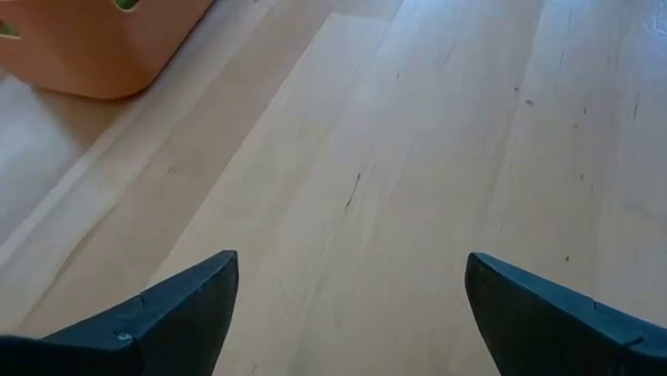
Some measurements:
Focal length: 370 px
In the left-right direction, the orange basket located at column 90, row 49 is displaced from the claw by 142 millimeters left.
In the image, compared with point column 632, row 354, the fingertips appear higher.
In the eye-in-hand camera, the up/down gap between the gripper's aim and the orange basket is 70 millimeters up.
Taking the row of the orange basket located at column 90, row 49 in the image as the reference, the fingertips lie below it.
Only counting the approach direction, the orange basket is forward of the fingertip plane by 133 millimeters.
